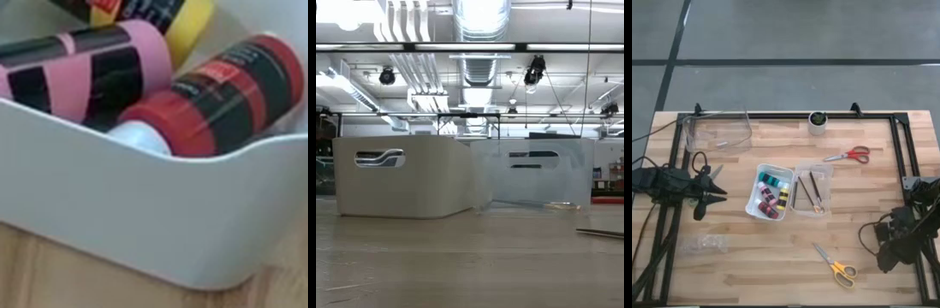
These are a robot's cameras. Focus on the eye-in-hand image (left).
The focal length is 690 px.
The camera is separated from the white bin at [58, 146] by 0.186m.
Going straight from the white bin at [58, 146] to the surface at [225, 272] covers 0.067m.
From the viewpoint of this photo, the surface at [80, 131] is 0.180m away.
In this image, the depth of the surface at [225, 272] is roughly 0.213m.
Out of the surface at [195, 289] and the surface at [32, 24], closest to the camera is the surface at [195, 289].
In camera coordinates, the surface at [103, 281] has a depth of 0.218m.
